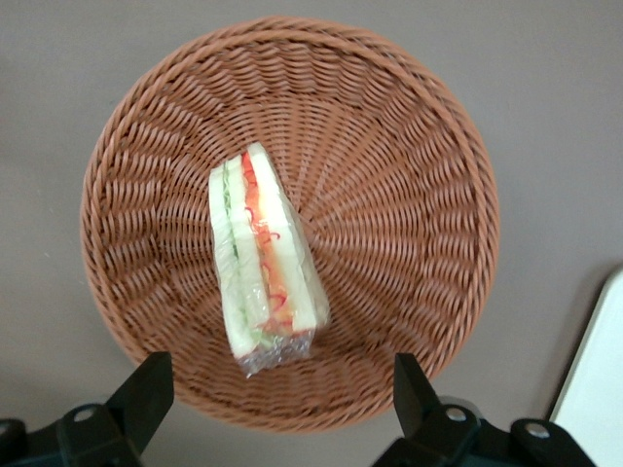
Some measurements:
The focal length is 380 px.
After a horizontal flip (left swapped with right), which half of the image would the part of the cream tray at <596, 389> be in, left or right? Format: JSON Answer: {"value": "left"}
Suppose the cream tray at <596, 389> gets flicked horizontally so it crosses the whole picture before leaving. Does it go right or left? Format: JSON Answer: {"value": "left"}
